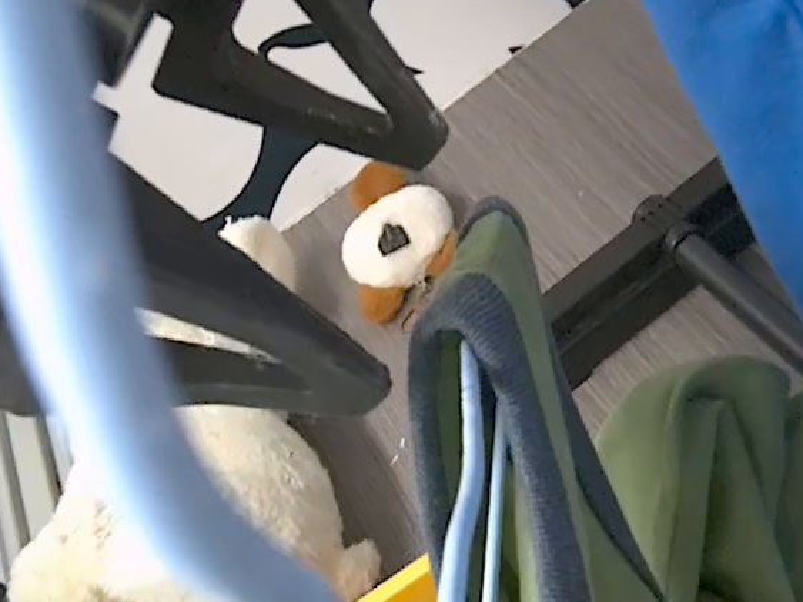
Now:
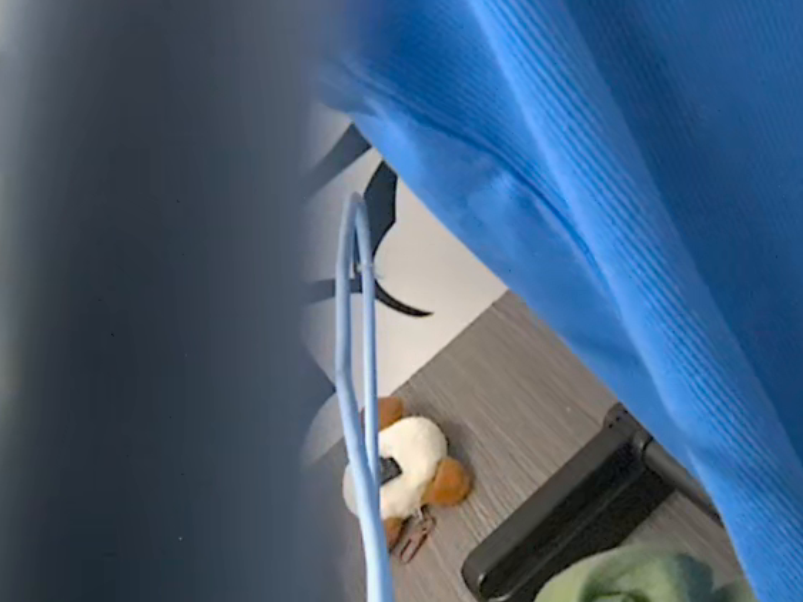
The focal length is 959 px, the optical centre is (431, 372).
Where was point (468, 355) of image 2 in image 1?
[472, 126]
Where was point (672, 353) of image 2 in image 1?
out of view
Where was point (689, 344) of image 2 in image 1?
out of view
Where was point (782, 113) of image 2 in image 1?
out of view
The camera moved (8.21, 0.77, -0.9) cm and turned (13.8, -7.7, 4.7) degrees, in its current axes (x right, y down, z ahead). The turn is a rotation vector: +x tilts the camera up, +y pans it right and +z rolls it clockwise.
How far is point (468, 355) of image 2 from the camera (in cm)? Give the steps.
Same point in image 1: (472, 126)
Lens distortion: small, but non-square pixels can throw off triangulation
Depth by eye ≈ 67.4 cm
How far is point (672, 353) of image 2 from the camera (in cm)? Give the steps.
Same point in image 1: out of view, so can't triangulate
Depth by eye ≈ 21.0 cm
